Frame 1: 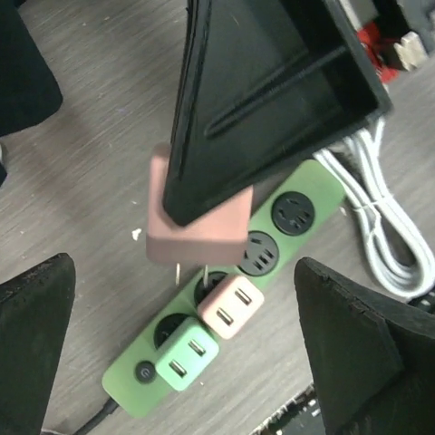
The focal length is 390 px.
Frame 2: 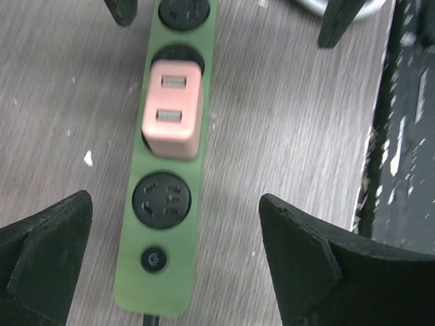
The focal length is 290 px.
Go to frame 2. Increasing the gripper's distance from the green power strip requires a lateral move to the right.
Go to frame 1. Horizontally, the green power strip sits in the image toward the left.
